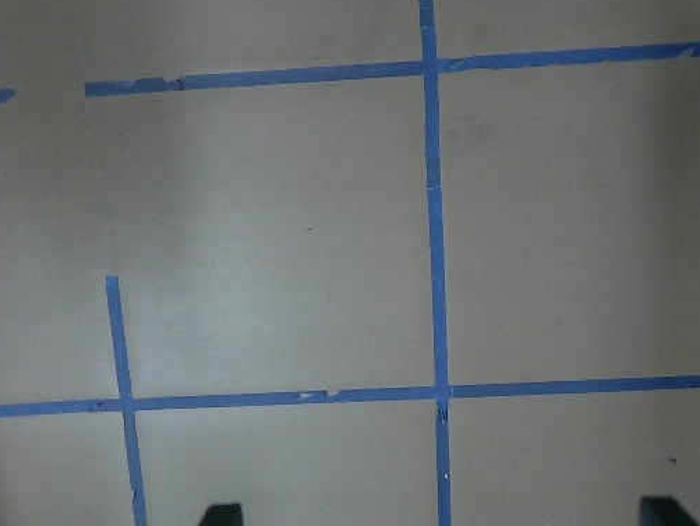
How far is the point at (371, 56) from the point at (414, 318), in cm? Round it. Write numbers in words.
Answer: Nineteen centimetres
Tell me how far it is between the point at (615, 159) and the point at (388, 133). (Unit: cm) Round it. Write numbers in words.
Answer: Sixteen centimetres
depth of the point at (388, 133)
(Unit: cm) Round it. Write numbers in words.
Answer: Forty-seven centimetres
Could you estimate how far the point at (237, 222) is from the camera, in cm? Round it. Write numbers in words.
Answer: Forty-nine centimetres
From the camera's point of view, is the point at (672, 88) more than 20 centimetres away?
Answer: Yes
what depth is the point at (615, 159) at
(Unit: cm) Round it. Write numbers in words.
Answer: Forty-six centimetres
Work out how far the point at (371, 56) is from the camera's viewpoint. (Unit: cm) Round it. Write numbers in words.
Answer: Forty-six centimetres
